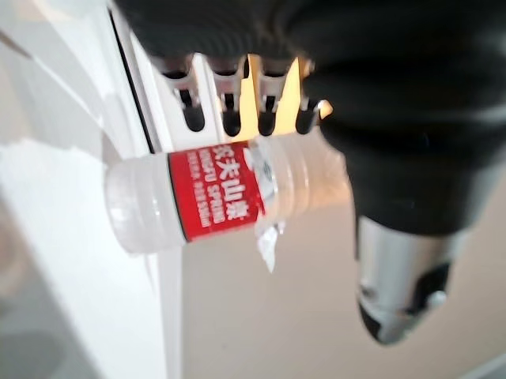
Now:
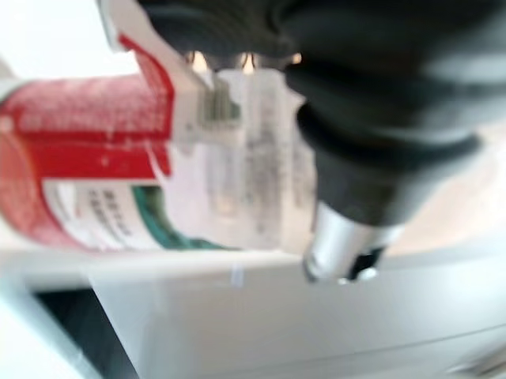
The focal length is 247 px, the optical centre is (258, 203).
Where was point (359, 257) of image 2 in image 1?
on the gripper
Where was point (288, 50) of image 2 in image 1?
on the gripper
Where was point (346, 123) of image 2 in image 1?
on the gripper
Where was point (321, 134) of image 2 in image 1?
on the gripper
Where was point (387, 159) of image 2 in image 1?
on the gripper
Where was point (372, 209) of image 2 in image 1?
on the gripper
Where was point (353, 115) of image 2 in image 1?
on the gripper
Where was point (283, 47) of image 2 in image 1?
on the gripper
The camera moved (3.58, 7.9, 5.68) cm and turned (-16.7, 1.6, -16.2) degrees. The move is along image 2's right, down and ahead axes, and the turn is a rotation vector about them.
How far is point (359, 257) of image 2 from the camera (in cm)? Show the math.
In image 1: it moves with the camera, so can't triangulate
Depth: about 9.4 cm
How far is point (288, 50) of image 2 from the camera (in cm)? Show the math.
In image 1: it moves with the camera, so can't triangulate
Depth: about 7.4 cm
